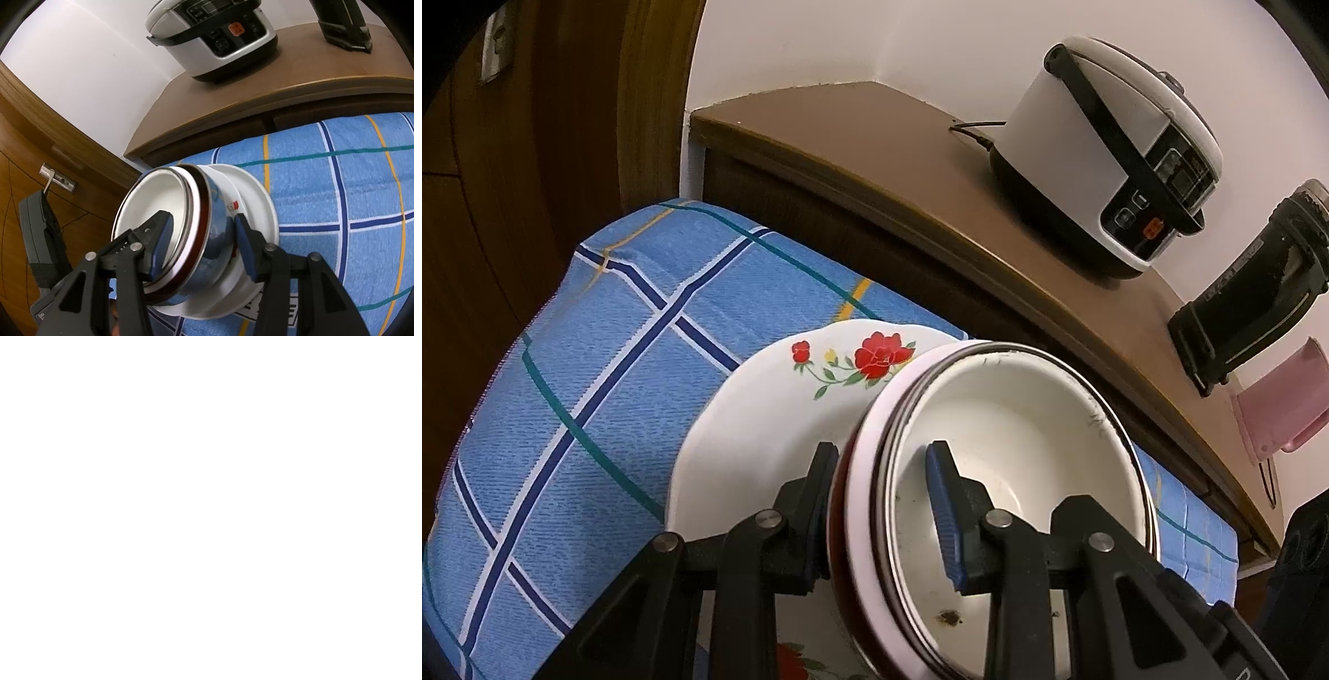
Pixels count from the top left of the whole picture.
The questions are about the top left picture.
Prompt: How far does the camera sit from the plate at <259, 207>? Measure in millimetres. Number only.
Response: 154

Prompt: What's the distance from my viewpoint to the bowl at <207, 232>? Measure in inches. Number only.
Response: 3.5

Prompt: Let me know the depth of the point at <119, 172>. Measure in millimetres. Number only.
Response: 387

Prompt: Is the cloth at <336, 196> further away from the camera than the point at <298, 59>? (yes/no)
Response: no

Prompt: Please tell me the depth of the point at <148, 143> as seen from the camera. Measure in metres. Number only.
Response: 0.331

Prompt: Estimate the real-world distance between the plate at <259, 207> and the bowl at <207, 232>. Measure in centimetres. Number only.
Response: 8.6

